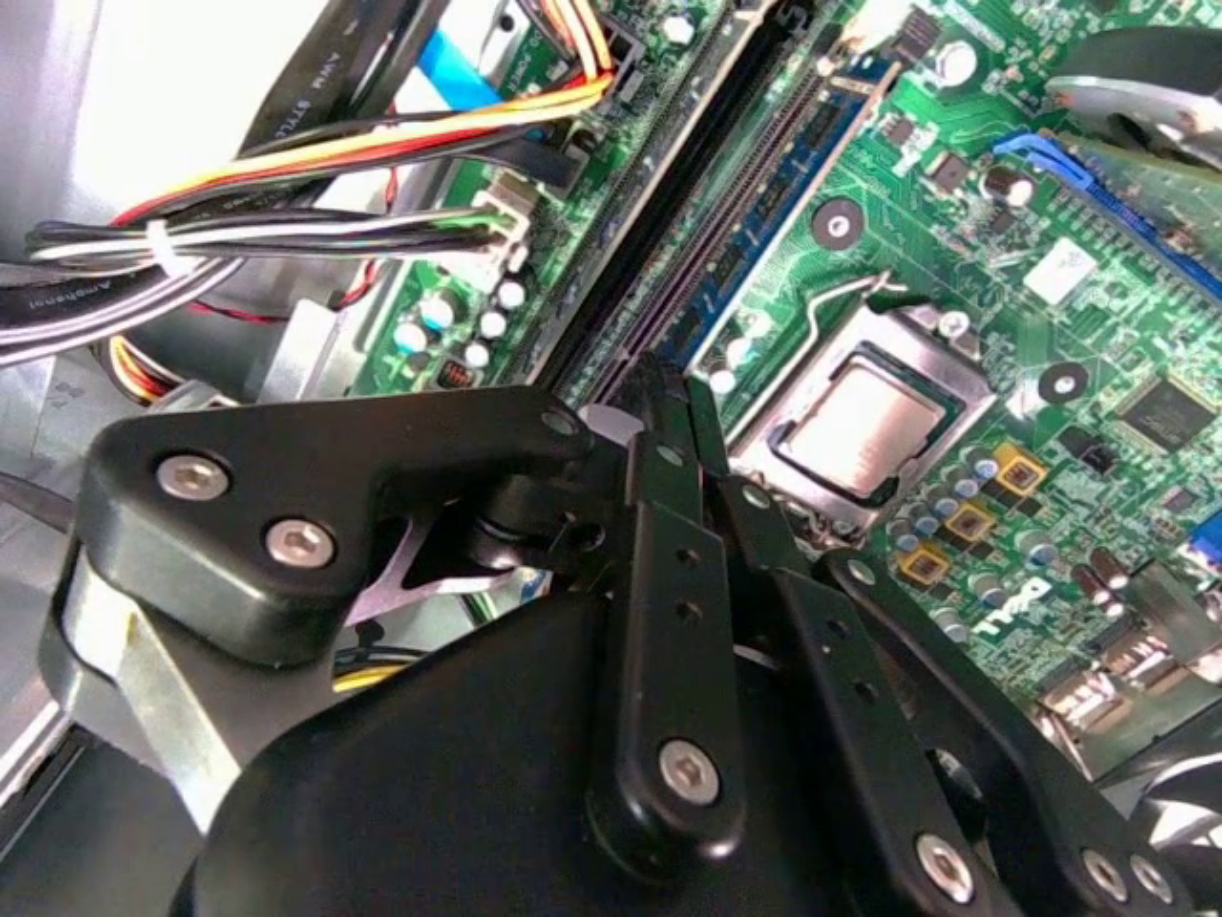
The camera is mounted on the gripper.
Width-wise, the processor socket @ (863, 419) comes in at 5 centimeters.
